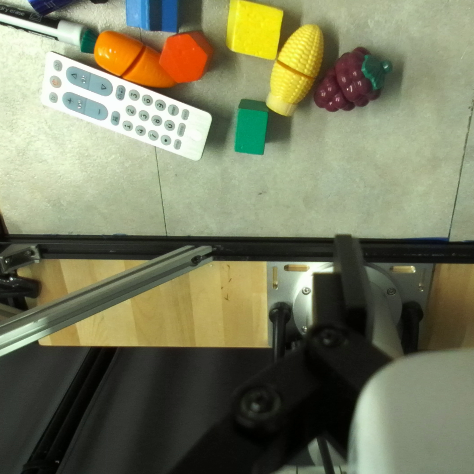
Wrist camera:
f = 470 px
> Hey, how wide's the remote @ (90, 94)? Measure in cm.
4.7 cm.
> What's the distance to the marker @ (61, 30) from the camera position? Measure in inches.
15.6 in.
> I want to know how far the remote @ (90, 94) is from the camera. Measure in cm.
41.7 cm.
